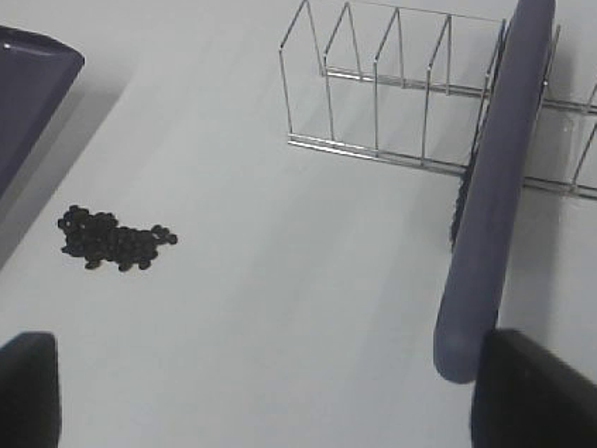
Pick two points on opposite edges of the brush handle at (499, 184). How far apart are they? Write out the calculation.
Actual span ≈ 2.7 cm
Edge pixels: (472, 178), (520, 189)
Apparent span = √((520 − 472)² + (189 − 178)²) = 49 px
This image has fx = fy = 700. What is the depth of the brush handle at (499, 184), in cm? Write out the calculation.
Depth = focal length × actual span / apparent span = 700 × 2.7 / 49 = 38.6 cm
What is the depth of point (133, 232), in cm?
56.3
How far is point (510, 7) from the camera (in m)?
0.64
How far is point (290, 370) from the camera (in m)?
0.49
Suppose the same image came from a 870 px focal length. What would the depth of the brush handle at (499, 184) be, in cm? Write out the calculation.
Depth = focal length × actual span / apparent span = 870 × 2.7 / 49 = 47.9 cm
